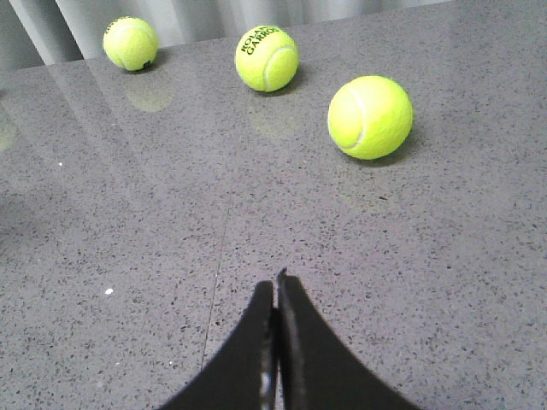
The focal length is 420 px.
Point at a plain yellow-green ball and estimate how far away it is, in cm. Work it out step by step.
Location: (371, 108)
Opposite edges: (328, 117), (412, 117)
Apparent size = 412 − 328 = 84 px
True size ≈ 6.5 cm
Distance from the camera = focal length × true size / apparent size = 420 × 6.5 / 84 = 32.5 cm
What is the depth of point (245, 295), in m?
0.28
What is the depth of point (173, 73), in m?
0.55
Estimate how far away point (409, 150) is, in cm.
35.9
